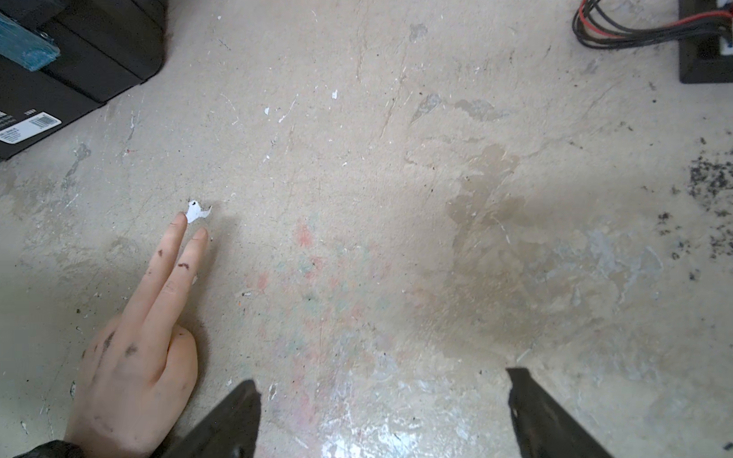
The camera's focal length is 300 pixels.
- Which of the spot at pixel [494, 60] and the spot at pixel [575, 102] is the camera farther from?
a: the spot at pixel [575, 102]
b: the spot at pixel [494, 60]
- b
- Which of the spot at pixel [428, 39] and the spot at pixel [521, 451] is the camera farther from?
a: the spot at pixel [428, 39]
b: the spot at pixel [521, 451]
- a
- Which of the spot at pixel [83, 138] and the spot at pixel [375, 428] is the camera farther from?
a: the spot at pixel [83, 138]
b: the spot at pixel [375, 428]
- a
